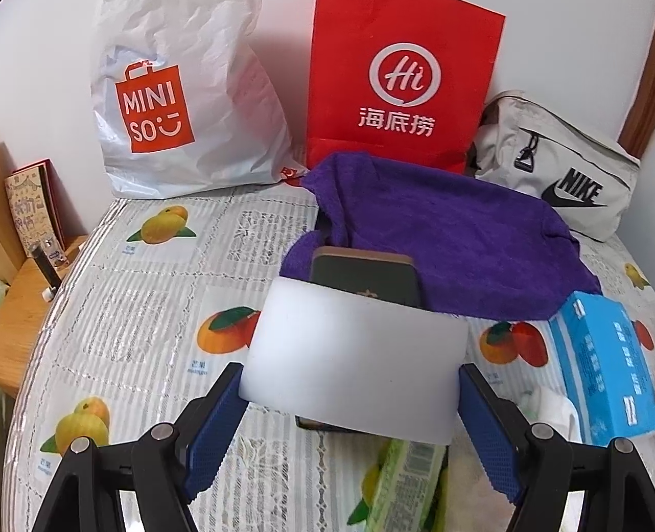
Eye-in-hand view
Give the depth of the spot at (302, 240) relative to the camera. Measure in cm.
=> about 27.5 cm
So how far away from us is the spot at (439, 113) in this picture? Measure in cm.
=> about 35.0 cm
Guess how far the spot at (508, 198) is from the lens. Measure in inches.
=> about 15.7 in
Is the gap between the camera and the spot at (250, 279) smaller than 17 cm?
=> no
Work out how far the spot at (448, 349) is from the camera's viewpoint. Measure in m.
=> about 0.106 m
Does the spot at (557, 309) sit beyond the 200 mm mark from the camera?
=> yes
